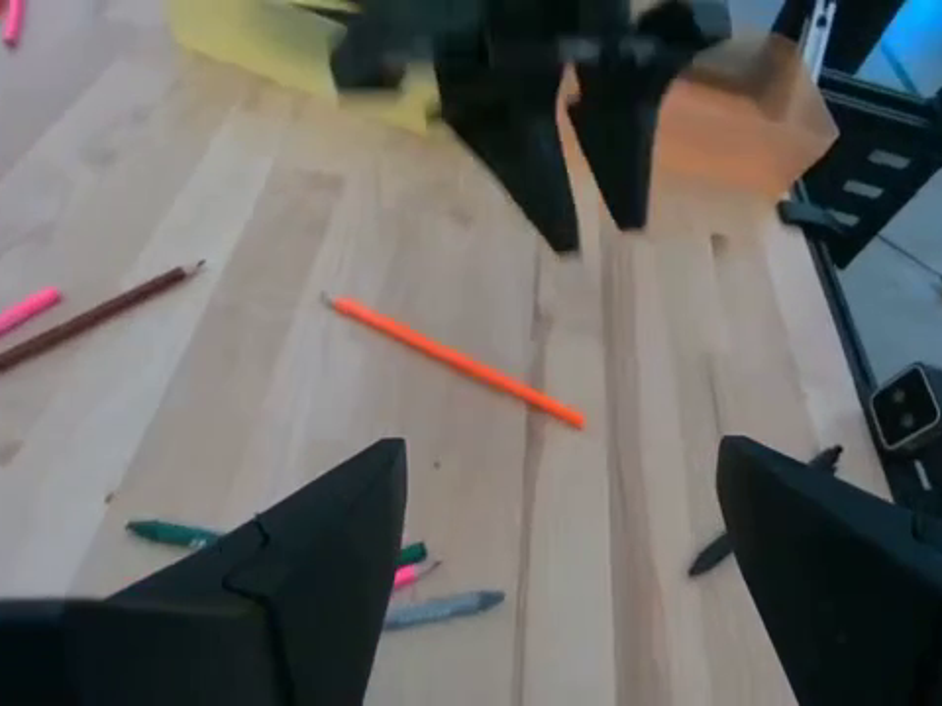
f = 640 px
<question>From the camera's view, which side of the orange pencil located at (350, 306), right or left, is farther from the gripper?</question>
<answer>Left.</answer>
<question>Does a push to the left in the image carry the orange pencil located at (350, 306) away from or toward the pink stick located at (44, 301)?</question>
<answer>Toward.</answer>
